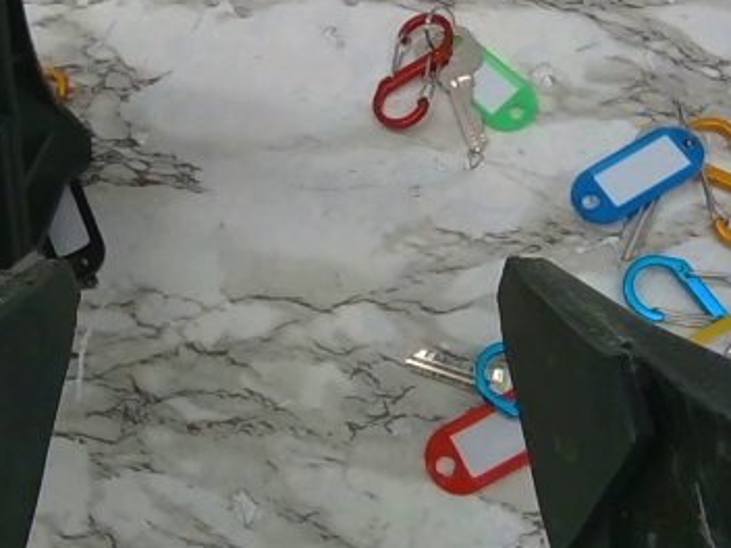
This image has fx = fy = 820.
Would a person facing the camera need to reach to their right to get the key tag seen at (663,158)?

no

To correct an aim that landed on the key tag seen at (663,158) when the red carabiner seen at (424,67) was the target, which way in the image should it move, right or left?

left

